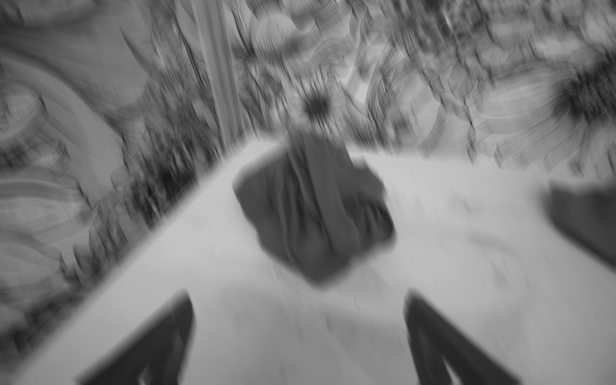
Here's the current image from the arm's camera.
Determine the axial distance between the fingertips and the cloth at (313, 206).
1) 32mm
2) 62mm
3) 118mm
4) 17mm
3
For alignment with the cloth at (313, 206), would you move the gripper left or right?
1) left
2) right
2
